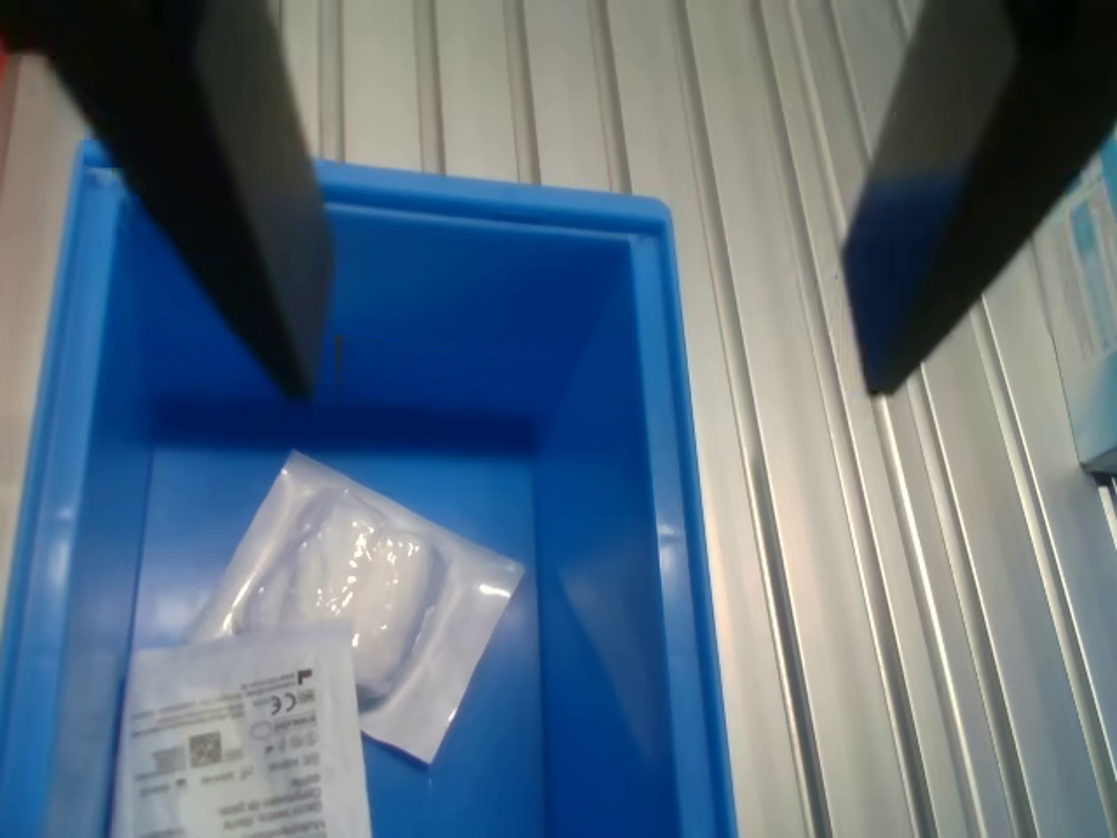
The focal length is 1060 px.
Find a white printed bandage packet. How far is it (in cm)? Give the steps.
Pixel: (238, 728)
Opposite edges: (121, 730), (358, 730)
Size in pixels = 358 - 121 = 237 px
Real size ~ 6.3 cm
Depth = focal length * real size / size in pixels = 1060 * 6.3 / 237 = 28.2 cm
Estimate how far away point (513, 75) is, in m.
0.465
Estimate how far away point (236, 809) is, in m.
0.283
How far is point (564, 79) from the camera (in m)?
0.471
